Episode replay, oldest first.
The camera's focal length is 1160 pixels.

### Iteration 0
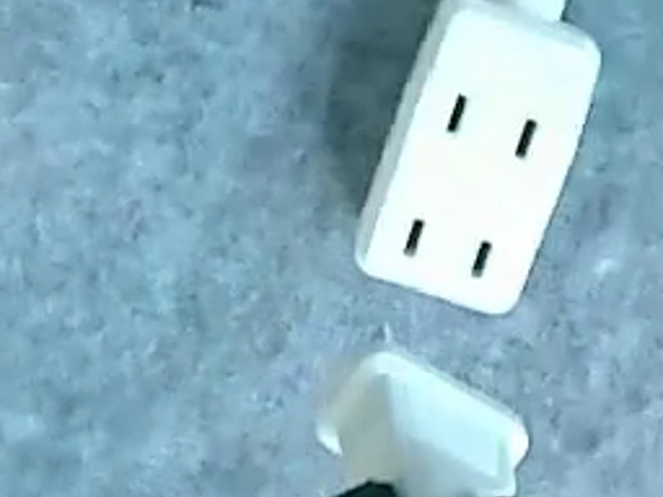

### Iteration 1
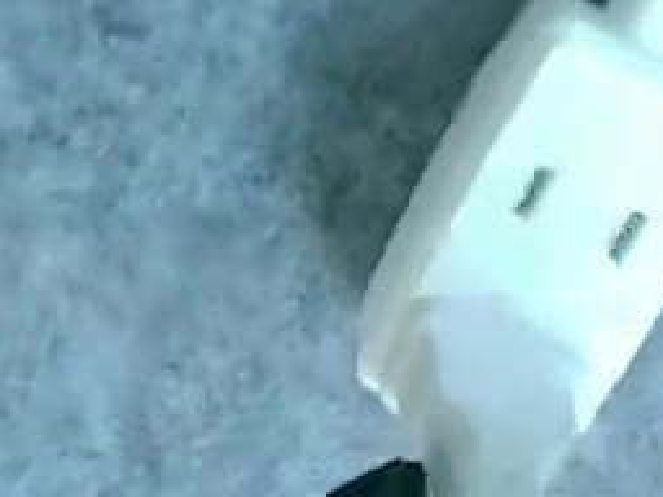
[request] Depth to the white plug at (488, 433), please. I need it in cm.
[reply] 11.7 centimeters.
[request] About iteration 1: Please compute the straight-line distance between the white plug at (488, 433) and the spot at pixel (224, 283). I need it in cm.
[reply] 4.8 centimeters.
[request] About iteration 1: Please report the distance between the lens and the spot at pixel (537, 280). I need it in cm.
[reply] 12.8 centimeters.
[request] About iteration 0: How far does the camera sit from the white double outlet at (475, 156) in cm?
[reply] 19.0 centimeters.
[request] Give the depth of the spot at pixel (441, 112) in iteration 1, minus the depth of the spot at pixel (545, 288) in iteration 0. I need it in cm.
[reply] -7.4 centimeters.
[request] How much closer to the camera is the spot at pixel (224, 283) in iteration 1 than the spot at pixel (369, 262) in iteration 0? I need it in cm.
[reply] 4.3 centimeters.
